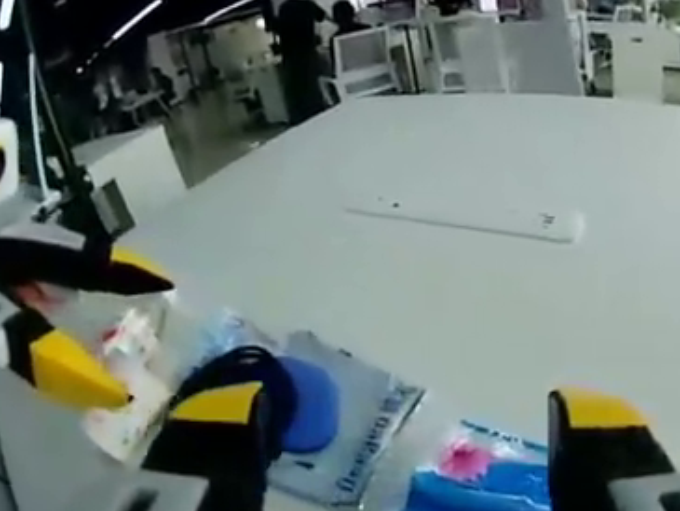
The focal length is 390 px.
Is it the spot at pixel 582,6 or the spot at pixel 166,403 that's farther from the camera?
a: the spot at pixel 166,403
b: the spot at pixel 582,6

b

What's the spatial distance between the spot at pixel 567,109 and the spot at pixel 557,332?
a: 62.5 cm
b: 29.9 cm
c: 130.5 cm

a

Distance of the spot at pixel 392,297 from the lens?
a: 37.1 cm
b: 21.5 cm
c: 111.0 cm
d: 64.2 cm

a

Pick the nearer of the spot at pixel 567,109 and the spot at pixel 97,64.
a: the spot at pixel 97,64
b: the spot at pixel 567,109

b

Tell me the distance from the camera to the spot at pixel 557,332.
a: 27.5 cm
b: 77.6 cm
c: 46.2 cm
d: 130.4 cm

a

